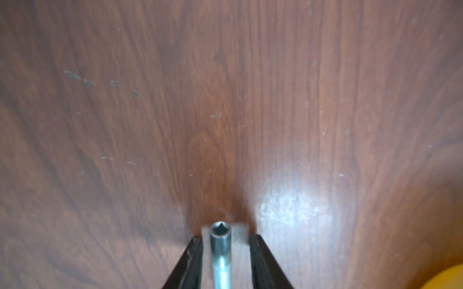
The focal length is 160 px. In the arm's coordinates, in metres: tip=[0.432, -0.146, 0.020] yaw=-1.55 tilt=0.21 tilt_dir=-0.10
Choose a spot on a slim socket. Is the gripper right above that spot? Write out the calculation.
Slim socket: pixel (220, 240)
Where the gripper would land: (229, 237)
Offset right in the picture ≈ -0.005 m
Offset up in the picture ≈ 0.003 m
Picture right, in the arm's axes = (cos(yaw), sin(yaw)) = (cos(-1.55), sin(-1.55)) = (0.021, -1.000)
Picture up, in the arm's axes = (-sin(yaw), cos(yaw)) = (1.000, 0.021)
Move = offset right × picture right + offset up × picture up = -0.005 × (0.021, -1.000) + 0.003 × (1.000, 0.021) = (0.003, 0.005) m
New position = tip + move = (0.432, -0.146) + (0.003, 0.005) = (0.435, -0.141) m
Length of the move = √(0.003² + 0.005²) = 0.006 m
Lined up (within 0.02 m)? 0.006 < 0.02, so yes
